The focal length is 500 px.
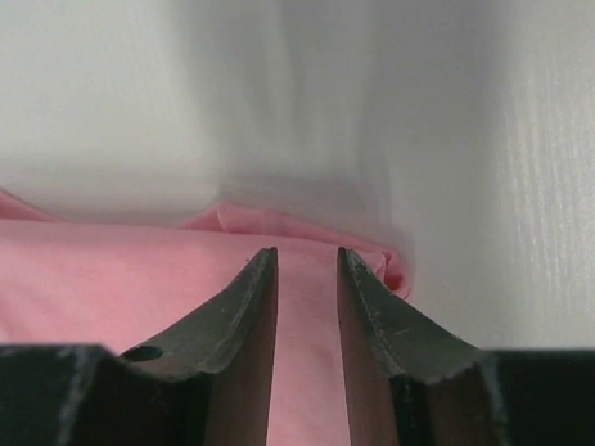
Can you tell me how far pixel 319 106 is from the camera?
6.41 inches

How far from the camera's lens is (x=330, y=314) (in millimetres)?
179

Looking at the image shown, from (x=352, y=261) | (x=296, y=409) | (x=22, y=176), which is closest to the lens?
(x=352, y=261)

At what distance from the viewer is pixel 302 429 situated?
0.685ft

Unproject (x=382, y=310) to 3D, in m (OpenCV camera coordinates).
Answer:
(0.016, 0.016, 0.095)

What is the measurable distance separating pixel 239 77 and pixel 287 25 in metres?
0.03

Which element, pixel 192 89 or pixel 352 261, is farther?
pixel 192 89

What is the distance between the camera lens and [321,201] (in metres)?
0.17

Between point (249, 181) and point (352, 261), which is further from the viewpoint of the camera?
point (249, 181)

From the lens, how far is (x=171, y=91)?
0.607 ft

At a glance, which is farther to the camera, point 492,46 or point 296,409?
point 296,409

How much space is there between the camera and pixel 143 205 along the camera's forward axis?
0.698 feet

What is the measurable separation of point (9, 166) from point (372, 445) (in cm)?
23.0

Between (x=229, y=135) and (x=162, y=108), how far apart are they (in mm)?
30

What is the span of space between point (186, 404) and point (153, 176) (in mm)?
165

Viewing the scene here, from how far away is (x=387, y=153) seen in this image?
15.9cm

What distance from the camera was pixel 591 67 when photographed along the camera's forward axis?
0.13 meters

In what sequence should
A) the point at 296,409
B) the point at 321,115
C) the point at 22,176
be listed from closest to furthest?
the point at 321,115, the point at 296,409, the point at 22,176

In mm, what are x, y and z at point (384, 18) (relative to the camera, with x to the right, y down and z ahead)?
(25, -60, 144)

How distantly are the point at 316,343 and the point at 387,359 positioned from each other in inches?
4.69

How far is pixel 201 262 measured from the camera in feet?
0.64

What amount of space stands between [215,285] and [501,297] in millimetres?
104

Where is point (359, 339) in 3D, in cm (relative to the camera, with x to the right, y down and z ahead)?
(1.1, 2.2, 9.6)
